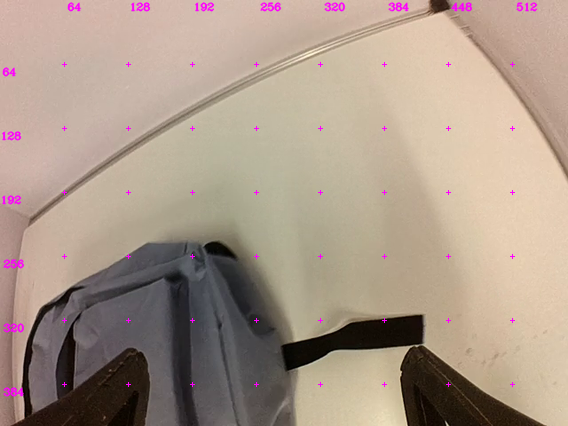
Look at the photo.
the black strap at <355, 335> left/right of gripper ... right
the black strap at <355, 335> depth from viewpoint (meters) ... 0.245
